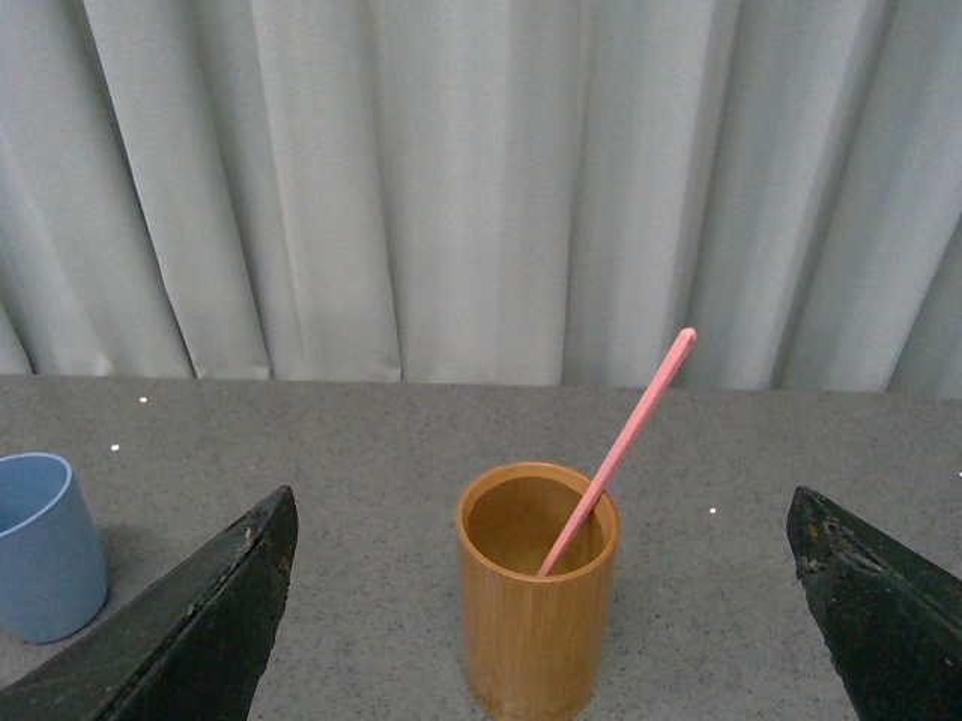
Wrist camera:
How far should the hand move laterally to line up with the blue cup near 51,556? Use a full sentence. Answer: Relative to the jaws, the side-to-side position of the blue cup near 51,556 is 27cm left.
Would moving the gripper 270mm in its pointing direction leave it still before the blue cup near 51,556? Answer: no
